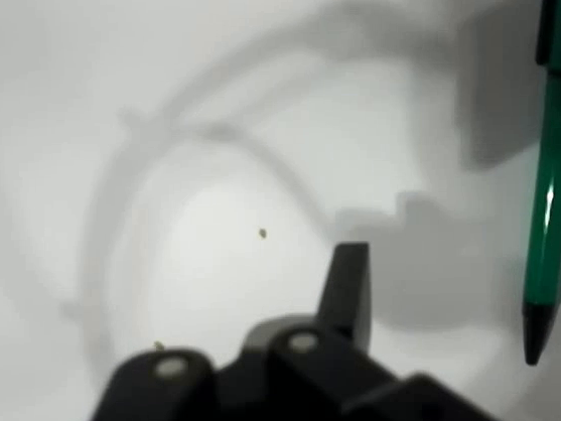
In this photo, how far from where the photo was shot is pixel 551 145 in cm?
17.9

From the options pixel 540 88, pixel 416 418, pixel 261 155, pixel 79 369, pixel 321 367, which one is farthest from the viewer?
pixel 79 369

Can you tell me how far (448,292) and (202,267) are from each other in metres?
0.072

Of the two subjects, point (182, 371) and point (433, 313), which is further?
point (433, 313)

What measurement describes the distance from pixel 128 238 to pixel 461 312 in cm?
9.9

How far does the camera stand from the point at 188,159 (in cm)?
21.3

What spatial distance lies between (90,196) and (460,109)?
10.7cm

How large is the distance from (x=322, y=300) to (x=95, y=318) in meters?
0.121

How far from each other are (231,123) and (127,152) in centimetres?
3.1

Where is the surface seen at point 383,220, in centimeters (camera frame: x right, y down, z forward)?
(2.9, 0.3, 20.8)

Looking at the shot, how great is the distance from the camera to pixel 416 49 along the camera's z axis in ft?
0.625

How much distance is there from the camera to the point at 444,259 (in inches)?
8.27

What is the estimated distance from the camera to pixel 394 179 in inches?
7.99

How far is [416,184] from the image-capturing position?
203 mm

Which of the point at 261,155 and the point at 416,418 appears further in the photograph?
the point at 261,155

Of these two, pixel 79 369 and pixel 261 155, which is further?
pixel 79 369

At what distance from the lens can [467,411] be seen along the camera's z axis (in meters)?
0.090

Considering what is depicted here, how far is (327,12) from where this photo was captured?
19.1cm

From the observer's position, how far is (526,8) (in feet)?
0.597

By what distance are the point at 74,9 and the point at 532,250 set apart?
136mm

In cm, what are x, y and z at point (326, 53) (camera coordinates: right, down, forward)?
(1.2, -4.1, 19.5)

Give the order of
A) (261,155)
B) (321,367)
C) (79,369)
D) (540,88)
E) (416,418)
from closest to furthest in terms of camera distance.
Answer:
(416,418) → (321,367) → (540,88) → (261,155) → (79,369)

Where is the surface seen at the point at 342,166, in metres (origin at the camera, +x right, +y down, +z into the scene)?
(0.017, -0.012, 0.204)
